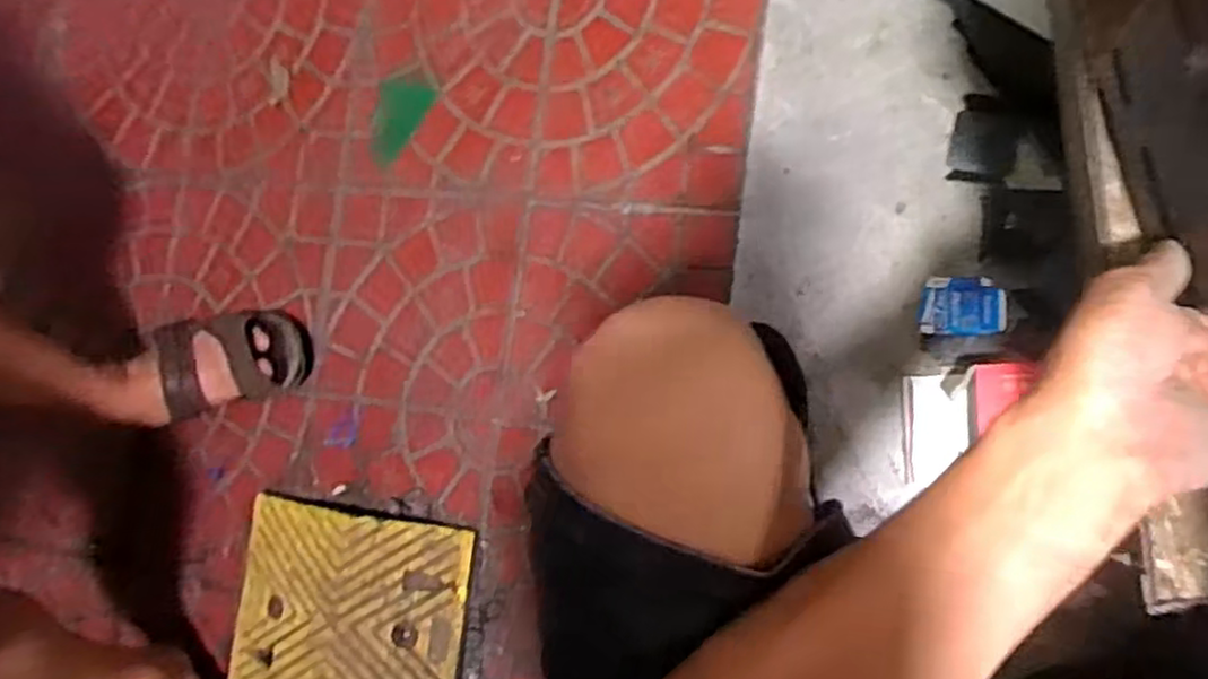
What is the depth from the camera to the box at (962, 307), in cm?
82.6
